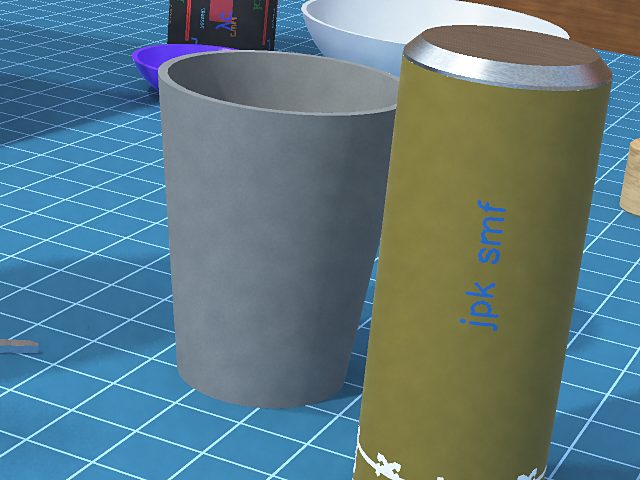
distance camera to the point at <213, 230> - 42.8 cm
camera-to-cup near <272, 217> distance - 42.0 cm
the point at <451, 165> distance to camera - 34.5 cm
